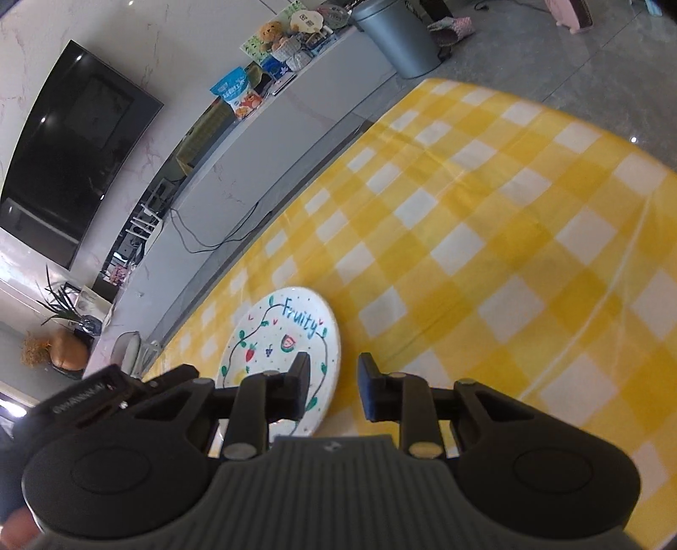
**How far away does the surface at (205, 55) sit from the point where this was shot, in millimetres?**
around 1167 millimetres

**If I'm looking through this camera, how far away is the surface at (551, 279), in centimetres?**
around 14.0 centimetres

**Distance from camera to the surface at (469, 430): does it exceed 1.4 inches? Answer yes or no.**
yes

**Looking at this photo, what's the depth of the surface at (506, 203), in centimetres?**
around 17.8 centimetres

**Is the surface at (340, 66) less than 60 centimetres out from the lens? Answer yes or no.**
no

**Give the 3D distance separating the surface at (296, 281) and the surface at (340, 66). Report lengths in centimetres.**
around 134.1 centimetres

